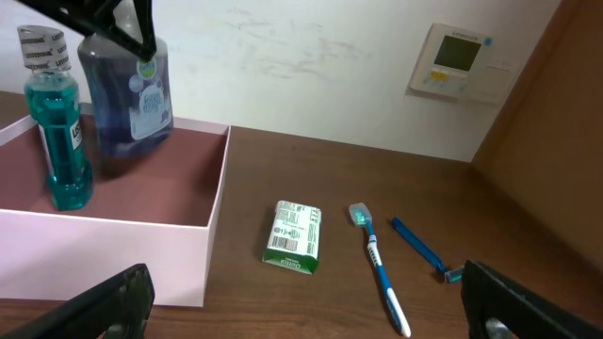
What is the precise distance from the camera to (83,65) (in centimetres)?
25.7

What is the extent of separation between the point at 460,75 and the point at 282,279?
541 mm

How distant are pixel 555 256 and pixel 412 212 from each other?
22.3 cm

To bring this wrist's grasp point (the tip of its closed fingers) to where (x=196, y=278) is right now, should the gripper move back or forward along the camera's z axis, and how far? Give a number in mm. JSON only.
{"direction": "forward", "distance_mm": 148}

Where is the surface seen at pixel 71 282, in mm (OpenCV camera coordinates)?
(-173, 87, 231)

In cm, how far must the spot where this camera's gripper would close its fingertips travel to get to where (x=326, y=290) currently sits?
23.6

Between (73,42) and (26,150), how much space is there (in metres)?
0.31

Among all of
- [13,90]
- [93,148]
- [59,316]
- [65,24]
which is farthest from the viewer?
[13,90]

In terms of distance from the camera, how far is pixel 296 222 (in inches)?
13.75

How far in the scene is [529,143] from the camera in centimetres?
59.9

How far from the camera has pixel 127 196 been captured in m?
0.36

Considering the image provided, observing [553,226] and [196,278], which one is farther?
[553,226]

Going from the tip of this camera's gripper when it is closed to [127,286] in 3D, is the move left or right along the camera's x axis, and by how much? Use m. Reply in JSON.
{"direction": "left", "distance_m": 0.046}

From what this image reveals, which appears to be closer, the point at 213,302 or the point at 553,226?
the point at 213,302

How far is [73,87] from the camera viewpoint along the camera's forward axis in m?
0.29

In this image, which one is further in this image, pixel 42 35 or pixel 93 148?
pixel 93 148

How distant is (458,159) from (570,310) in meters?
0.41

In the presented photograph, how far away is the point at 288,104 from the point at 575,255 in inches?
21.31

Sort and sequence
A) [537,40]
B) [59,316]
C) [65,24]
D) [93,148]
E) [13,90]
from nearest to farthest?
[59,316] < [65,24] < [93,148] < [13,90] < [537,40]

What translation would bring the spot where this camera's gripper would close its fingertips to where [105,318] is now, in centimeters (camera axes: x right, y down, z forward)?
(-4.7, 0.2, -2.1)

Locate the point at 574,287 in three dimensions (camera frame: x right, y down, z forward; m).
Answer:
(0.367, 0.159, 0.403)

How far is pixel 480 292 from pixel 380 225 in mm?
352

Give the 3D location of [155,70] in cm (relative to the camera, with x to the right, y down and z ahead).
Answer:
(-13.2, -9.1, 28.0)

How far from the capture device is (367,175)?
555mm

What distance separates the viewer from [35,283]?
22.8 centimetres

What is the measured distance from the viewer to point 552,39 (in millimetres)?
578

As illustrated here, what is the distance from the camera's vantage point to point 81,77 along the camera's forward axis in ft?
1.76
